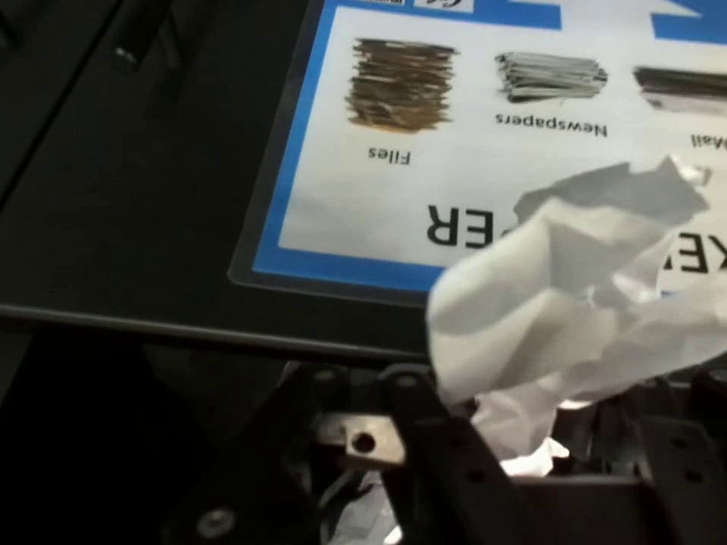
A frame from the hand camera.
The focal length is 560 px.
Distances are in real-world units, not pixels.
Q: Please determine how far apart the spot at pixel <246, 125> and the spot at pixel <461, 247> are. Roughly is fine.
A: 104 mm
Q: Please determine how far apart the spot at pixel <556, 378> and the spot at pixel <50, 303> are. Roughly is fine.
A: 166 mm
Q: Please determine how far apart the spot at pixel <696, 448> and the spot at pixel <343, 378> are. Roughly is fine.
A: 71 mm
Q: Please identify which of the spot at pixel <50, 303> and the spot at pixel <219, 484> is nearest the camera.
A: the spot at pixel <219, 484>
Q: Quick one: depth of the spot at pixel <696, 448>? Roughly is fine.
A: 90 mm
